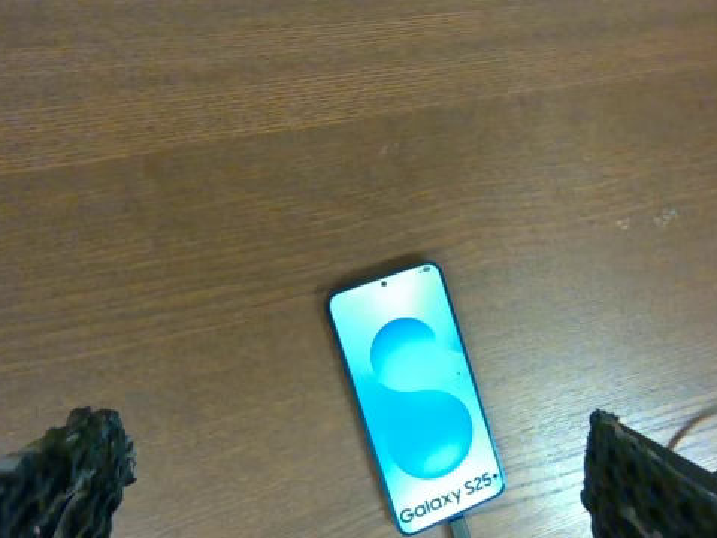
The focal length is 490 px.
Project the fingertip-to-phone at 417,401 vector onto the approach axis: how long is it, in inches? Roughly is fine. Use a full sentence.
The along-axis distance from the fingertips to the phone at 417,401 works out to 6 in.
